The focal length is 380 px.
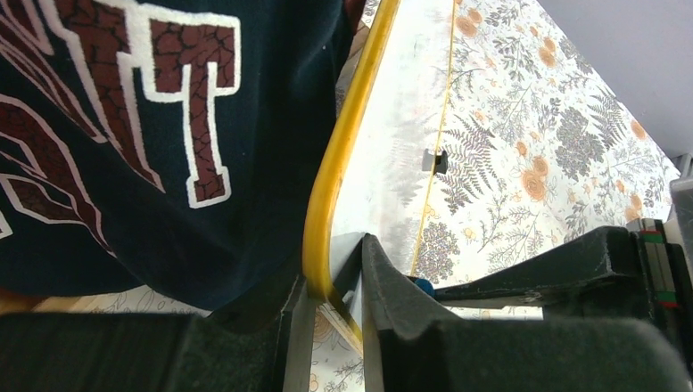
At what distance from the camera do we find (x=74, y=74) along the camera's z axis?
0.239ft

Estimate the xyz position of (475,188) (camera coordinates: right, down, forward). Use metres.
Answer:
(0.160, -0.009, 0.475)

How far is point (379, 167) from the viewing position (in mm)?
159

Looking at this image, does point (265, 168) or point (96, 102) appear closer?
point (96, 102)

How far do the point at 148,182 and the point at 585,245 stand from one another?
170 mm

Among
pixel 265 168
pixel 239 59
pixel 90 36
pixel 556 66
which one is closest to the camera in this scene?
pixel 90 36

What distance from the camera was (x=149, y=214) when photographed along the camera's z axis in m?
0.137

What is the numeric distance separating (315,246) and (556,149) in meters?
0.585

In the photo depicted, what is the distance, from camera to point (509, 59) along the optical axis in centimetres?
60.9

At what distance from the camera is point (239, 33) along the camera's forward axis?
89 mm

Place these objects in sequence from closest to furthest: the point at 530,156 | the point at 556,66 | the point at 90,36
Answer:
the point at 90,36 < the point at 530,156 < the point at 556,66

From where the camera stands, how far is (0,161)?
0.517 ft

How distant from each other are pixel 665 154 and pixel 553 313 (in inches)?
29.33

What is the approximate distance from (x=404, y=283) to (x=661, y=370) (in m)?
0.065

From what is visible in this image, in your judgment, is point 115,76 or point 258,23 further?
point 258,23

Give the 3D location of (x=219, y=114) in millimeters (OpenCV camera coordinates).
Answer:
(-33, -21, 99)

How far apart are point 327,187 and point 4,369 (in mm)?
75

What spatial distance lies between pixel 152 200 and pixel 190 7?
70 mm

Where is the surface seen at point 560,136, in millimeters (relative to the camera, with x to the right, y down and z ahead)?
(335, -93, 597)

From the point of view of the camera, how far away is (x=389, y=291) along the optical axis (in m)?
0.089

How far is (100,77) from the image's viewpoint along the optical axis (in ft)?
0.240

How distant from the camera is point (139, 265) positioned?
165 millimetres

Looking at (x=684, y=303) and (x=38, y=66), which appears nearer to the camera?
(x=38, y=66)
